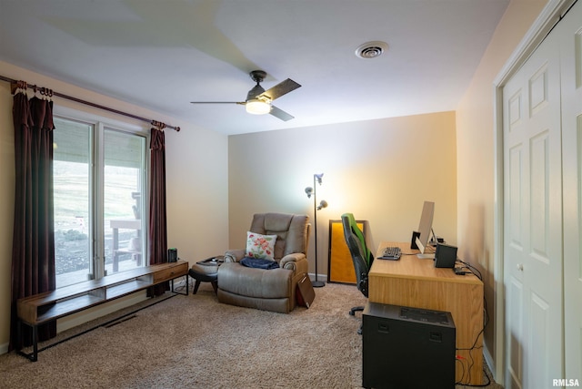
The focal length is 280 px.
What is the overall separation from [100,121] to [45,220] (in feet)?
3.96

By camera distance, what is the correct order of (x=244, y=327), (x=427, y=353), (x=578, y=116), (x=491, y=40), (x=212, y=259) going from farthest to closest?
1. (x=212, y=259)
2. (x=244, y=327)
3. (x=491, y=40)
4. (x=427, y=353)
5. (x=578, y=116)

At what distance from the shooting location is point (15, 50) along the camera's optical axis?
7.00 ft

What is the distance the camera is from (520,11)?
1469 millimetres

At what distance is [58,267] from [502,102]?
13.2 ft

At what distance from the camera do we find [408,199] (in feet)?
12.9

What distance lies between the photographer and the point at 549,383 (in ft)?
4.09

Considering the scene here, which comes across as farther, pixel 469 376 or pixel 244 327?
pixel 244 327

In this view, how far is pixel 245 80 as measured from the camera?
8.73 feet

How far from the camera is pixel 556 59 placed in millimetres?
1195

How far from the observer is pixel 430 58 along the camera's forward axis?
228 centimetres

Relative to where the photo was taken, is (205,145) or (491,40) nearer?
(491,40)

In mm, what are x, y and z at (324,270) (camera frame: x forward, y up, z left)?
(4387, -1195, -525)

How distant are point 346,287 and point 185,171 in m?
2.91

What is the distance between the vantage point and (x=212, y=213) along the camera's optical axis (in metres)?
4.63

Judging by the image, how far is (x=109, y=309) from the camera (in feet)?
10.1

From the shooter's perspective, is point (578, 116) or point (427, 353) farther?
point (427, 353)

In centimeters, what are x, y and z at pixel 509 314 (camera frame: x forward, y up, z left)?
(172, -75, -136)

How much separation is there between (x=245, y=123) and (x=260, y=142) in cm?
60

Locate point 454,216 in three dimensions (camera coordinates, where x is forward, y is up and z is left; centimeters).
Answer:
(368, -29, -217)

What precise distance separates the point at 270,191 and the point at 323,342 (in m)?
2.73

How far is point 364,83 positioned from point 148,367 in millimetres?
3092

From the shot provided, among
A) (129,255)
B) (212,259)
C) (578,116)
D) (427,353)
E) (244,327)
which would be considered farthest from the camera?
(212,259)
